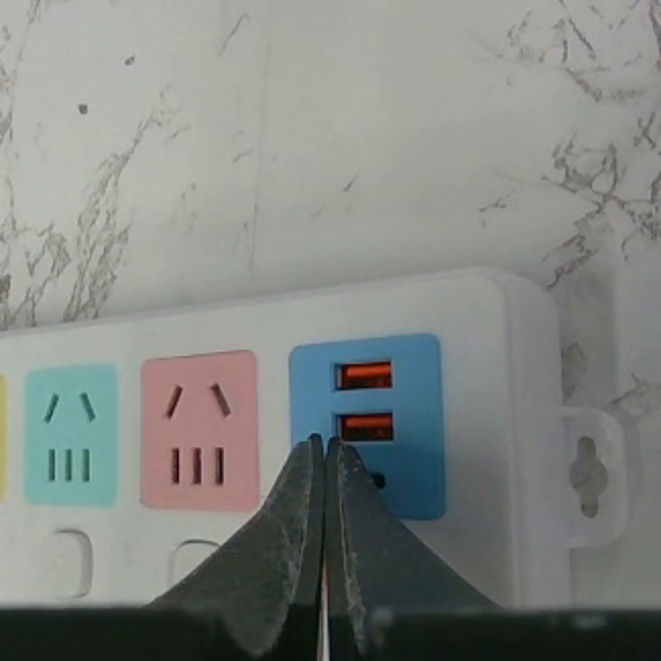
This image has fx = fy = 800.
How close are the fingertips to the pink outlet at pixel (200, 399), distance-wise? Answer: Estimated at 3.8 centimetres.
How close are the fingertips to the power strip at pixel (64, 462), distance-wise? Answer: Estimated at 8.0 centimetres.
